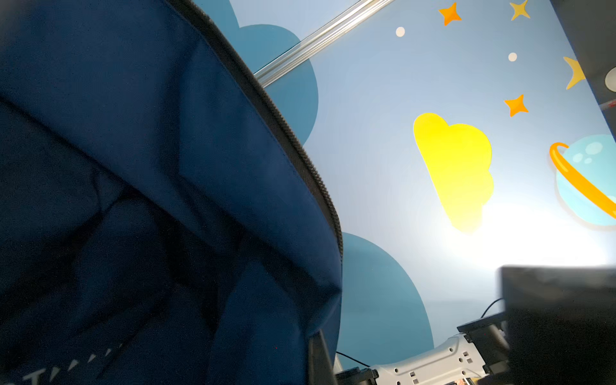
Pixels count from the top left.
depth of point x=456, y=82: 0.62 metres
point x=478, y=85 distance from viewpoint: 0.61 metres
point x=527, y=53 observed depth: 0.58 metres
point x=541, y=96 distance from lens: 0.58 metres
